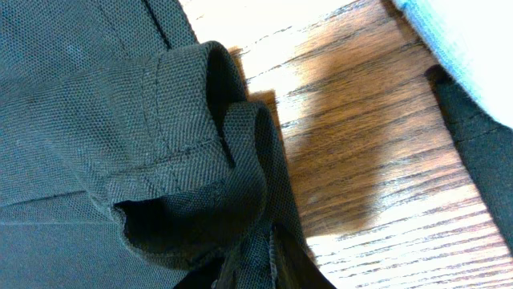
How do I get my jaws over to the black fabric located at (482, 136)? Need all three directions. I need it in millimetres. Answer in a sentence. In the end effector's own frame, reaching the black fabric located at (482, 136) takes a move of 63 millimetres right, 43 millimetres up and 6 millimetres back.
